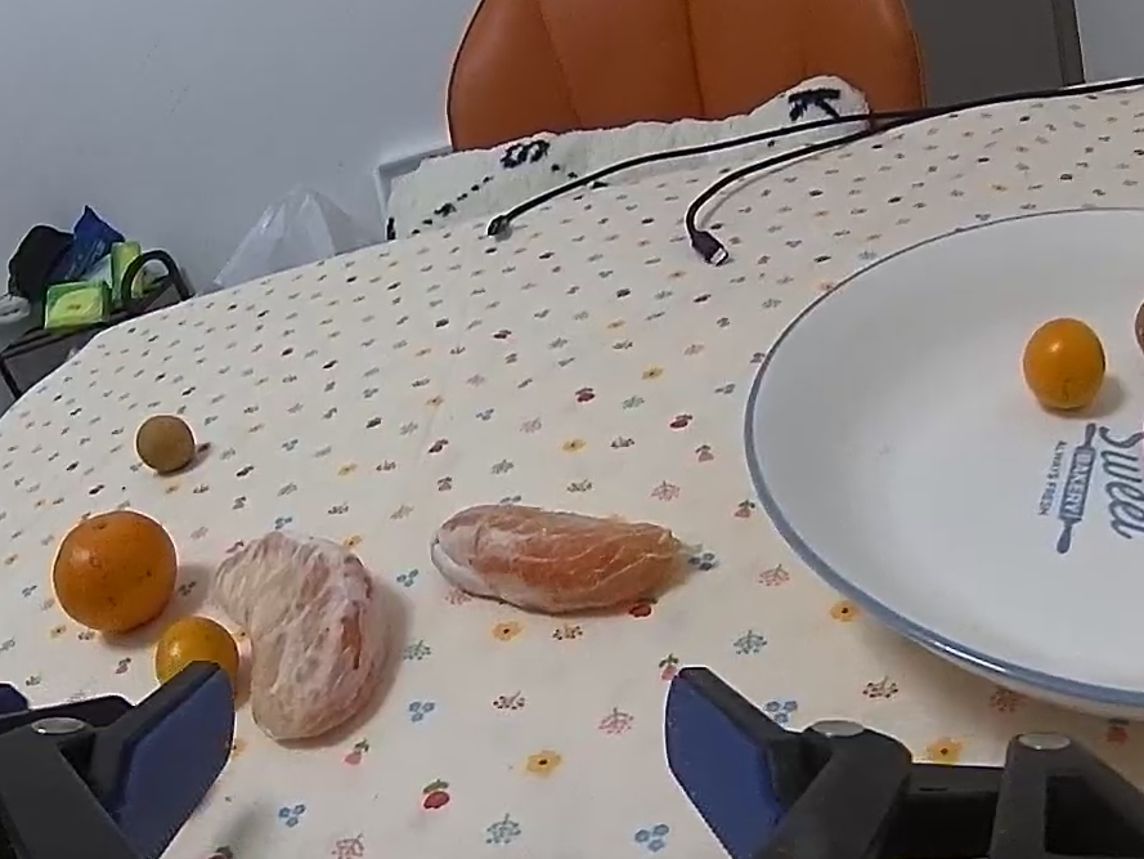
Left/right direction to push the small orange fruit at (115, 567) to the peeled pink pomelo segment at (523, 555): right.
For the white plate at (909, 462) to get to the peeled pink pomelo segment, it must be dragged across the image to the left.
